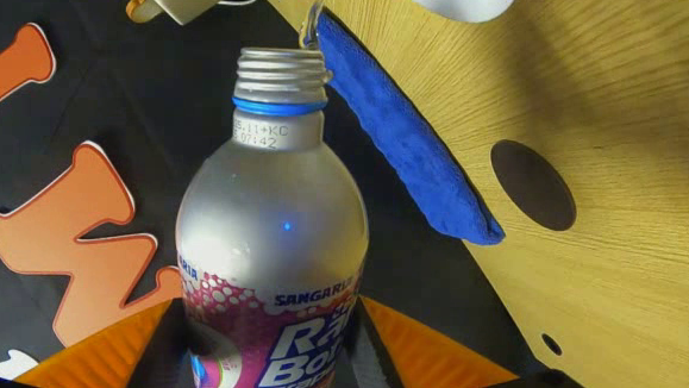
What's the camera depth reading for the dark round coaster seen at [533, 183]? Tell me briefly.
Maybe 27.7 cm.
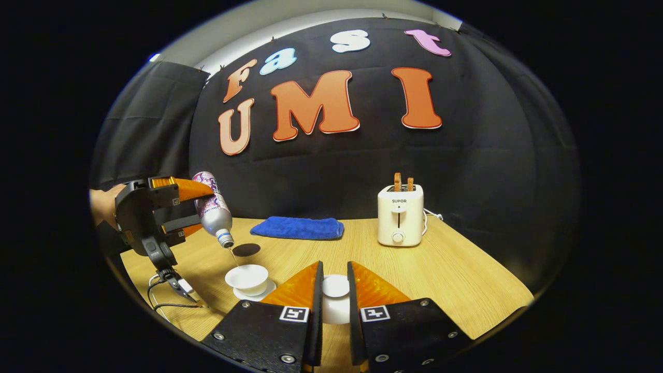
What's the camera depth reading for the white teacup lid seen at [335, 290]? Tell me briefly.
Maybe 10.2 cm.
